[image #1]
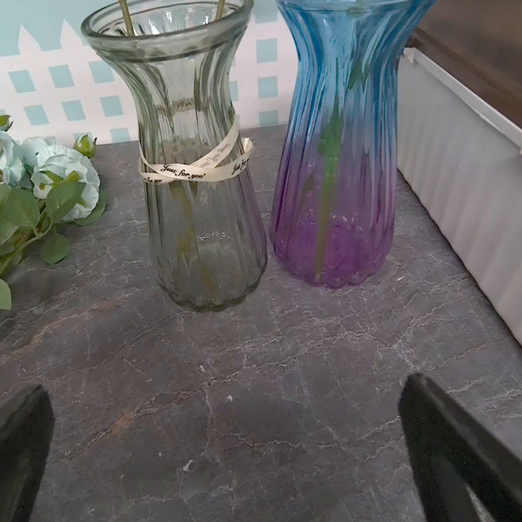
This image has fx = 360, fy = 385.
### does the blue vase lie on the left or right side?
Right.

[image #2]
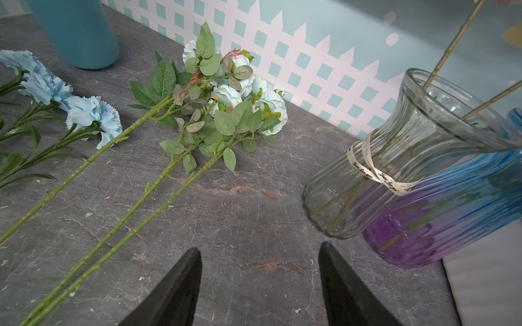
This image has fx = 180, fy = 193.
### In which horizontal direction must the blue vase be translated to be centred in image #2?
Right.

